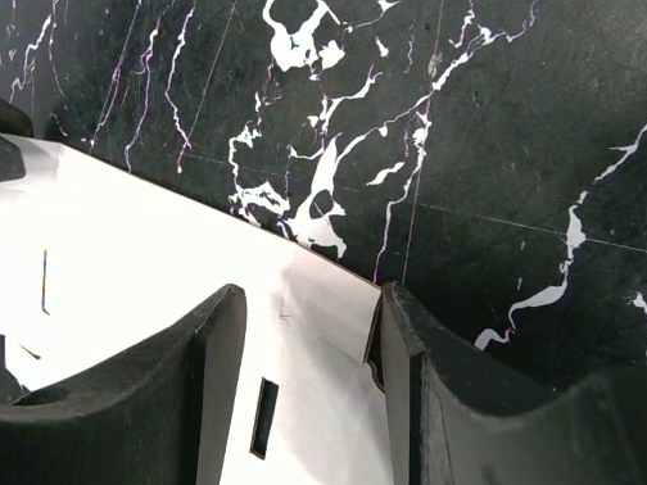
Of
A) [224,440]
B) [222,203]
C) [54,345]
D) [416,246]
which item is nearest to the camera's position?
[224,440]

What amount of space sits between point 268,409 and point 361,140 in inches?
3.63

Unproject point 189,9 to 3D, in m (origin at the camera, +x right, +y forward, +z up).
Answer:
(-0.042, 0.175, 0.074)

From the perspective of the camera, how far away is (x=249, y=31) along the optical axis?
0.163 metres

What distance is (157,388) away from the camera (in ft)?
0.263

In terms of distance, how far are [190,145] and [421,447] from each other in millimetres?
133

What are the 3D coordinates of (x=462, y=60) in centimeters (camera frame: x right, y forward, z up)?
(3.3, 13.0, 4.3)

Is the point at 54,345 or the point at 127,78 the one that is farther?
the point at 54,345

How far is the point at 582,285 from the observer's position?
12.5cm

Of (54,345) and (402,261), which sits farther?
(54,345)

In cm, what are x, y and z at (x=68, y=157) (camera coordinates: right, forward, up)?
(-10.0, 22.0, 3.4)

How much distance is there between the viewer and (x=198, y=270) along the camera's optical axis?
7.48 inches

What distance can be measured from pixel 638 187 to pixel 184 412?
0.100 metres

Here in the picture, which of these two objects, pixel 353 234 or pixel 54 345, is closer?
pixel 353 234

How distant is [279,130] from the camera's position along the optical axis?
0.538 ft

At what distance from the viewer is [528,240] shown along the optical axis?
13.0cm

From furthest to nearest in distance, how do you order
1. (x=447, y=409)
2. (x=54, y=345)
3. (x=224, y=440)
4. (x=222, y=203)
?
(x=54, y=345)
(x=222, y=203)
(x=224, y=440)
(x=447, y=409)

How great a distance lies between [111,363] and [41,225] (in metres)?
0.169

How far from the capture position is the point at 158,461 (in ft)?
0.253

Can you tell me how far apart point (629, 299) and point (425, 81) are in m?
0.069

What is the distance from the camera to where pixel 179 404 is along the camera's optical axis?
0.287 ft

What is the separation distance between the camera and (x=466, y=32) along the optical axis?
0.422ft

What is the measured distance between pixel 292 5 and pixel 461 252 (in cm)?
8.2
